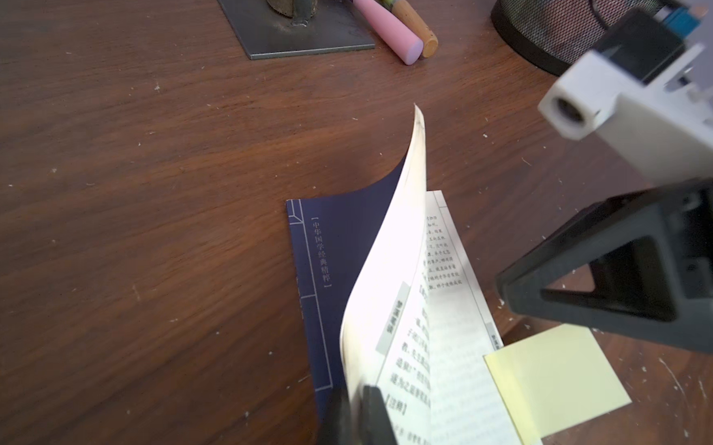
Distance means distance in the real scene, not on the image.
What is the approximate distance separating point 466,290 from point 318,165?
0.466ft

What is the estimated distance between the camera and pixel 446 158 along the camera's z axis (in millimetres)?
252

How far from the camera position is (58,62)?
0.21m

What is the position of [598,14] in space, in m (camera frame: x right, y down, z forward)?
(0.297, -0.239, 0.339)

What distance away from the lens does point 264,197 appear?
193 millimetres

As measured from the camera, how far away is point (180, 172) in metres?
0.19

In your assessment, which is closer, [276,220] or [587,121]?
[587,121]

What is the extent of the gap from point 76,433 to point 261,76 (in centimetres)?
24.9

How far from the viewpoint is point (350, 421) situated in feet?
0.25

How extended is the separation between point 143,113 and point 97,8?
4.91 inches

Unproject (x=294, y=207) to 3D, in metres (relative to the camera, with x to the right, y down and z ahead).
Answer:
(-0.044, -0.009, 0.195)

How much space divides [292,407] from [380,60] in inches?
11.98

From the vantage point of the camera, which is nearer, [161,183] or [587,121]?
[587,121]

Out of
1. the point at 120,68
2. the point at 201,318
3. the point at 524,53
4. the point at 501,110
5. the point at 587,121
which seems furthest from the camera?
the point at 524,53

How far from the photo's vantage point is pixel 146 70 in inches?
8.76

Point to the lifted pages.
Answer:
(390, 269)

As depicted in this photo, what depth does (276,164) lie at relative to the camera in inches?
8.20

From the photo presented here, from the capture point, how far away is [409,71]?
30.2 cm
